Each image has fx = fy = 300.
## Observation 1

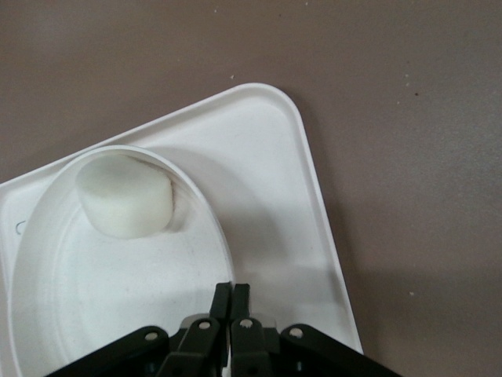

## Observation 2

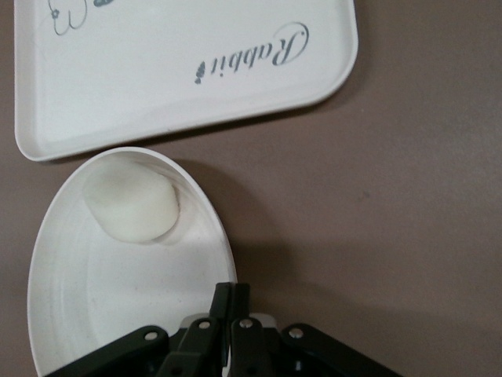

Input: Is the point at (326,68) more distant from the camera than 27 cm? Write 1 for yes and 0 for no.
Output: 0
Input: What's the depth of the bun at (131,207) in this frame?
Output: It's 18.9 cm away.
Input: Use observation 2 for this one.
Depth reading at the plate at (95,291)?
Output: Maybe 22.7 cm.
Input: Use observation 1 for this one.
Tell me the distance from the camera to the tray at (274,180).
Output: That's 19.0 cm.
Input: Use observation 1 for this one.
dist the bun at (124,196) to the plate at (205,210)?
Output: Roughly 4.8 cm.
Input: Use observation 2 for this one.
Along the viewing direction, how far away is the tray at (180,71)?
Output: 22.8 cm or so.
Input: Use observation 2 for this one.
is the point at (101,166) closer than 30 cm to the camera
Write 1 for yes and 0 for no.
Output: 1
